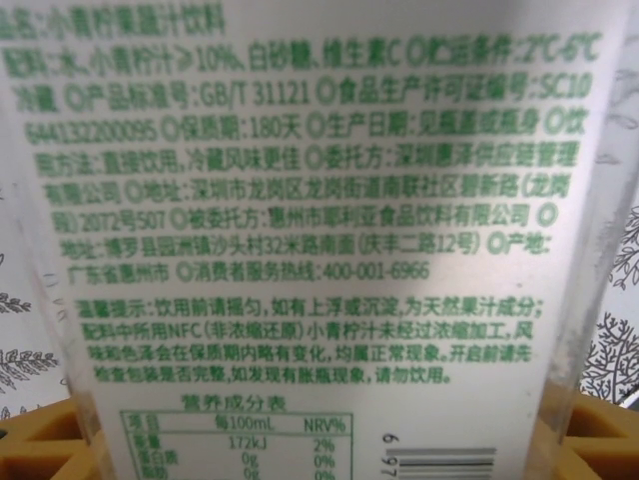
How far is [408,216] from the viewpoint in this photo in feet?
0.131

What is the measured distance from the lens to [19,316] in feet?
0.312

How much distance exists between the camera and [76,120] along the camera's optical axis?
0.039 metres

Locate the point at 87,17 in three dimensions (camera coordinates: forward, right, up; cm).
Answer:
(3.6, -2.1, 2.0)

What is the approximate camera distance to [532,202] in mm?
39

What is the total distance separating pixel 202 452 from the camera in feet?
0.165

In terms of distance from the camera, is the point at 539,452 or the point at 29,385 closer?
the point at 539,452

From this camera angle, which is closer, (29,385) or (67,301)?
(67,301)

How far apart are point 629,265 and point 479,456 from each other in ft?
0.195

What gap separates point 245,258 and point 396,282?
16 millimetres

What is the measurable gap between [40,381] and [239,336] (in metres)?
0.090

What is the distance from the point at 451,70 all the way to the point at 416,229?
0.60 inches

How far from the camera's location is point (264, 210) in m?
0.040

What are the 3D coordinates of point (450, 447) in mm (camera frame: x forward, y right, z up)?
(49, 17, -26)

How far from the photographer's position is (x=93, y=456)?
5.7cm

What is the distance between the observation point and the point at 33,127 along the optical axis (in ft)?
0.128

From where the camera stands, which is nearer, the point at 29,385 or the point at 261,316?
the point at 261,316
